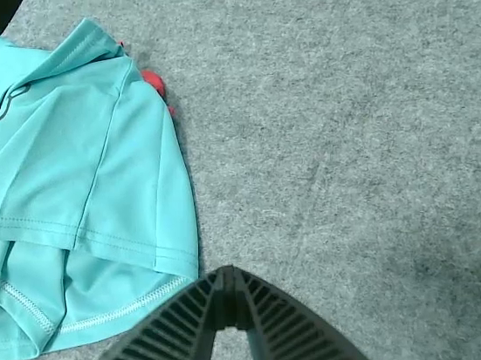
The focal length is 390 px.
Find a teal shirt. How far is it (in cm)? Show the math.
Position in the image: (77, 193)
Edges: (77, 26), (93, 342)
Size in pixels = √((93 − 77)² + (342 − 26)²) = 316 px
Actual size ≈ 23.6 cm
Distance from the camera = focal length × actual size ÷ size in pixels = 390 × 23.6 ÷ 316 = 29.1 cm
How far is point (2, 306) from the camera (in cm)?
30.3
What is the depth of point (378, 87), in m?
0.293
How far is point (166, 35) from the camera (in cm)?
36.0
